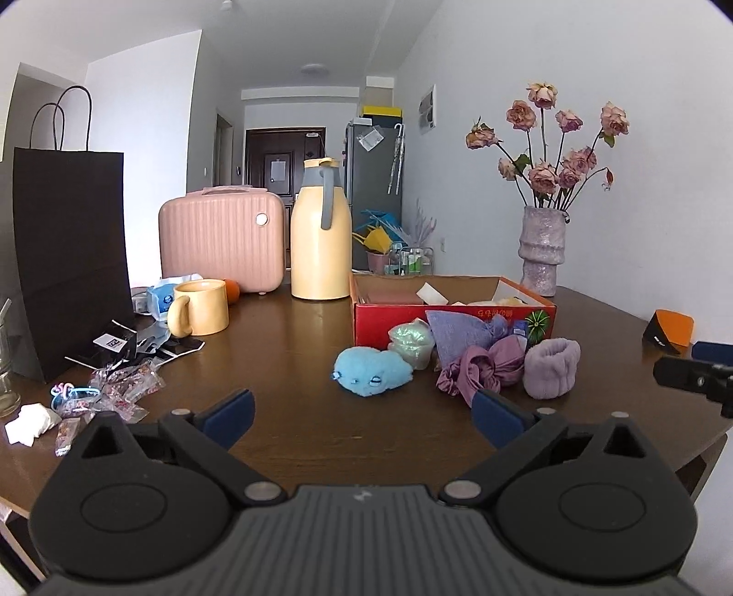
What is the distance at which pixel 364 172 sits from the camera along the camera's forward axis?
3.210 meters

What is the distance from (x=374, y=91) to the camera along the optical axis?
11.506 ft

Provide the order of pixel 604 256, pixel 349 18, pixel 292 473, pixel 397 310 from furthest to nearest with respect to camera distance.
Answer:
1. pixel 349 18
2. pixel 604 256
3. pixel 397 310
4. pixel 292 473

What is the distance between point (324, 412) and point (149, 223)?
3009mm

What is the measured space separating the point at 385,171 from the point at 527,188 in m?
2.180

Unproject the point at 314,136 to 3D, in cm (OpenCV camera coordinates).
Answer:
(-73.8, -250.8, 461.6)

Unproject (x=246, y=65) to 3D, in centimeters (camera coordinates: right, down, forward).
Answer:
(-138.0, -280.8, 311.0)

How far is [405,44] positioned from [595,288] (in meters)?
2.986

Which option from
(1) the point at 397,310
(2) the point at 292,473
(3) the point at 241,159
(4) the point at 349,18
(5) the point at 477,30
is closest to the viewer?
(2) the point at 292,473

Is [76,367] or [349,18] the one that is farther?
[349,18]

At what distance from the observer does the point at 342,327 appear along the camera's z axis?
589mm

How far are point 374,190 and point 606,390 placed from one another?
3.180 meters

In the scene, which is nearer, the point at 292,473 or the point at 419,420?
the point at 292,473

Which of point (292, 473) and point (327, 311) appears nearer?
point (292, 473)

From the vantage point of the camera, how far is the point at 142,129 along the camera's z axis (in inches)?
90.08

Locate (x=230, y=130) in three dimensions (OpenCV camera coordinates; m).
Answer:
(-1.752, -2.280, 3.801)

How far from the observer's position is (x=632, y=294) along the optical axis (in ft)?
2.336

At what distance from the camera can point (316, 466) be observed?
10.33 inches

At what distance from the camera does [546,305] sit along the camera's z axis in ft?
1.703

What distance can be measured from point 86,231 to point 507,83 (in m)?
1.639

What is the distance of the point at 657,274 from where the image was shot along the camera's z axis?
2.028 feet

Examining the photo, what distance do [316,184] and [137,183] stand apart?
8.910ft

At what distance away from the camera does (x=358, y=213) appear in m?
3.281
